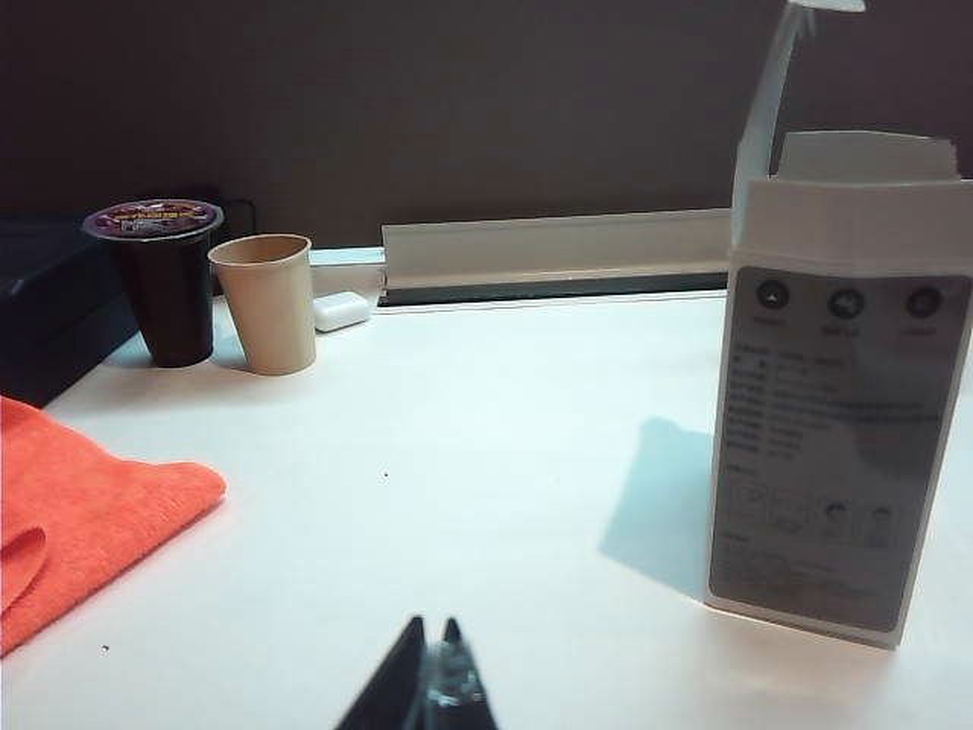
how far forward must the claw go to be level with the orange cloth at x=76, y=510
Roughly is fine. around 22 centimetres
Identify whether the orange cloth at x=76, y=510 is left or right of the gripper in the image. left
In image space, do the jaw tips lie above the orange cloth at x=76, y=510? no
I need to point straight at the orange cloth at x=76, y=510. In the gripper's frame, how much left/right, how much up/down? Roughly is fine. 22 centimetres left, 17 centimetres down
